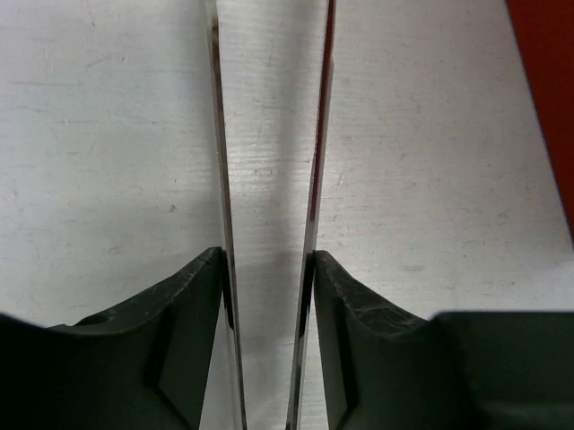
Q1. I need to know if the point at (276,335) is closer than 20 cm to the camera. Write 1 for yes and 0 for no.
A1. 1

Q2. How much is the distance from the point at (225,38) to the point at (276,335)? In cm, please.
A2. About 14.4 cm apart.

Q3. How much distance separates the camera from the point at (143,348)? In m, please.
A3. Roughly 0.068 m from the viewpoint.

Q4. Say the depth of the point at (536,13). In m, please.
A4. Its depth is about 0.172 m.

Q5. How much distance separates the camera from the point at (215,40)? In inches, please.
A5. It's roughly 6.4 in from the lens.

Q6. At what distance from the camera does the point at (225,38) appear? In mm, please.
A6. Its depth is about 163 mm.

